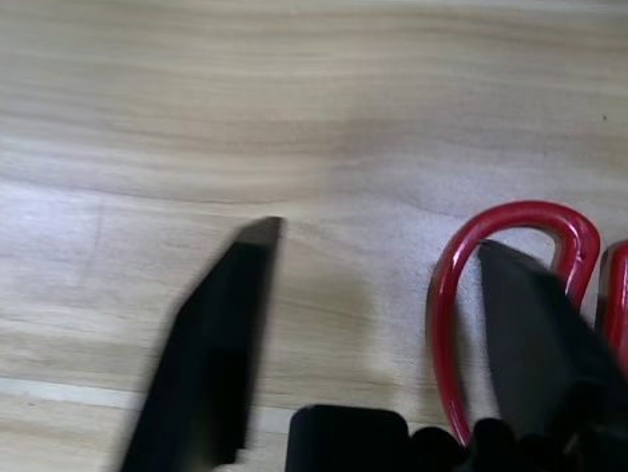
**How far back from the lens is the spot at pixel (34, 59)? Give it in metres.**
0.182 m or so.

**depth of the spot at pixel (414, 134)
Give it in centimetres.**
That's 15.6 cm.

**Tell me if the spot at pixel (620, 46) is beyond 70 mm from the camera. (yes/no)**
Yes.

